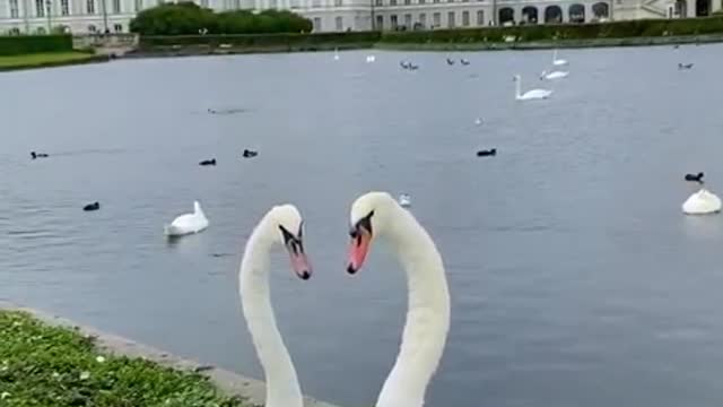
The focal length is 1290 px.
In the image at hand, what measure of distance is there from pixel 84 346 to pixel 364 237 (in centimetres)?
466

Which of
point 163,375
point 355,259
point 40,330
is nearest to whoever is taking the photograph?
point 355,259

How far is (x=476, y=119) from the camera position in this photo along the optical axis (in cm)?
3456

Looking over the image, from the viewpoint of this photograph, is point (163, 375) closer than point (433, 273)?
No

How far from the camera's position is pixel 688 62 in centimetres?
5675

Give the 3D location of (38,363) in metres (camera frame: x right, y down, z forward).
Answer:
(-2.06, 1.02, 8.20)

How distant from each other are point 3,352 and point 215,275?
639 centimetres

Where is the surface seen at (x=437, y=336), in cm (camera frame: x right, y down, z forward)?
(30, 52, 500)

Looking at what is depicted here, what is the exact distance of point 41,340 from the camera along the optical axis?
905cm

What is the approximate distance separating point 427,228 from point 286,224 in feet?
39.6

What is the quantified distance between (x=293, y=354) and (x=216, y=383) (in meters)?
3.05

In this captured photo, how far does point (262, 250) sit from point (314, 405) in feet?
8.68

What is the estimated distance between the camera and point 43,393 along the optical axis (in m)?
7.54

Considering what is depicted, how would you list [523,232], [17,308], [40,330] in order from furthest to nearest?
[523,232]
[17,308]
[40,330]

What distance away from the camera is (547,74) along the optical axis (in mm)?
52031

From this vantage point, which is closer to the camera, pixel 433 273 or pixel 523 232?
pixel 433 273

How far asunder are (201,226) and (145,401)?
35.1 ft

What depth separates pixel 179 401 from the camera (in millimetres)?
7438

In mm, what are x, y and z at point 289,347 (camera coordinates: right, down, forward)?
(-635, 1275, 11375)

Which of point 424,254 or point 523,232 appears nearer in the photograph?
point 424,254

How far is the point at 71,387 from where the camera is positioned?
7711mm

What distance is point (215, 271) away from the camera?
15125 millimetres

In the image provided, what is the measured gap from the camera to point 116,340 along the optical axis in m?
9.58
